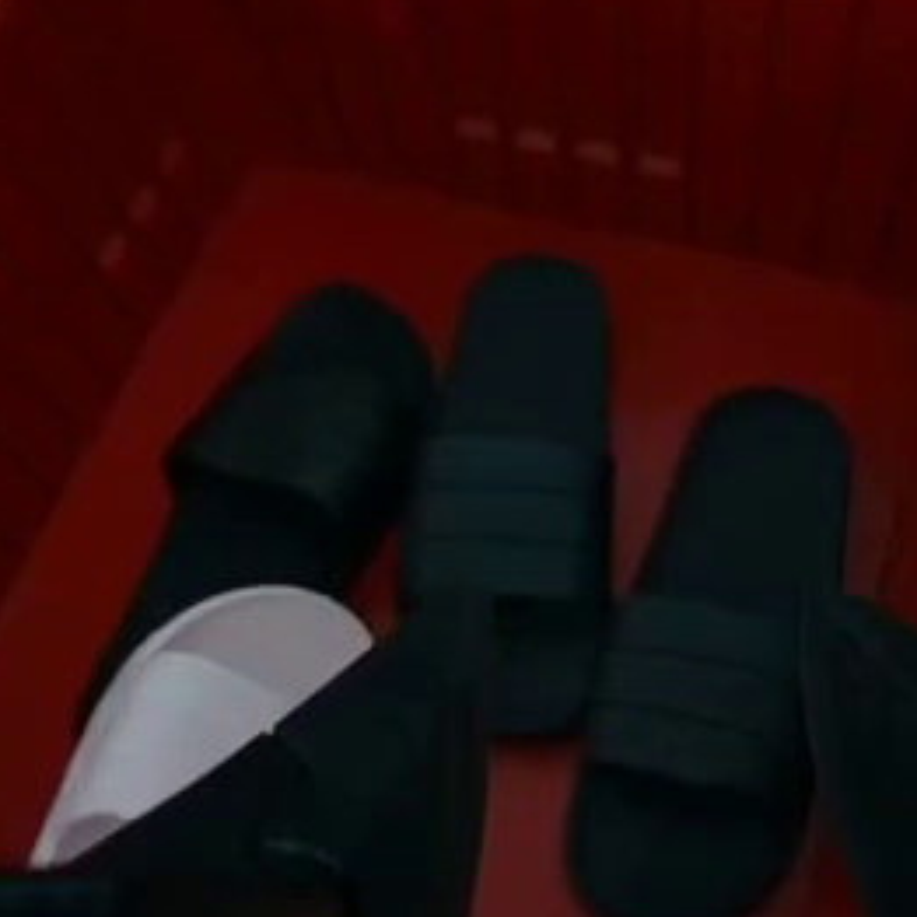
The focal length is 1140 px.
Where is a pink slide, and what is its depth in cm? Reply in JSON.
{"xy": [264, 645], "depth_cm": 46.1}
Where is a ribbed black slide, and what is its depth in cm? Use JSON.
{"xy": [691, 806], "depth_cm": 42.9}
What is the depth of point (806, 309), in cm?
56.3
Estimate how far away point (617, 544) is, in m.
0.52
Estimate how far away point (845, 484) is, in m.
0.49
